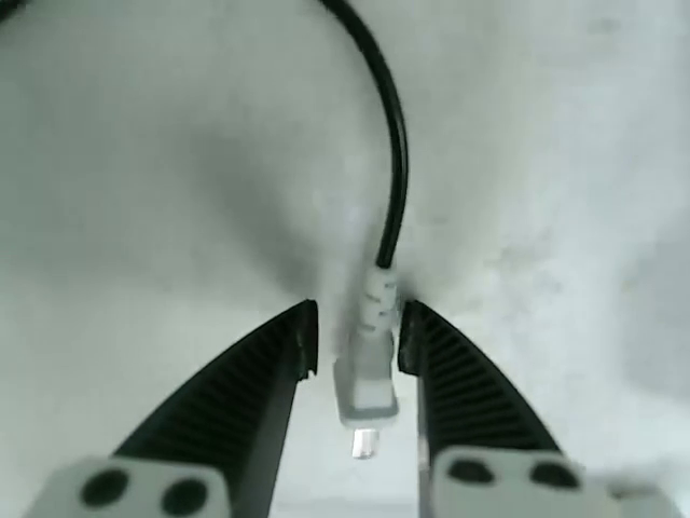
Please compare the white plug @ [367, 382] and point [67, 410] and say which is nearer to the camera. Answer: Pretty sure it's the white plug @ [367, 382].
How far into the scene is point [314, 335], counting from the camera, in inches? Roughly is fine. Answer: I'd estimate 5 in.
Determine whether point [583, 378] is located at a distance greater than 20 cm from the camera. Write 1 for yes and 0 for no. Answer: 0
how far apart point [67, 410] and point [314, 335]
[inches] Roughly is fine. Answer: That's roughly 4 in.
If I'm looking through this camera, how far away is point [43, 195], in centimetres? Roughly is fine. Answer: I'd estimate 12 cm.
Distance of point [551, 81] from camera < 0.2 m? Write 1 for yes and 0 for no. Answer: 1
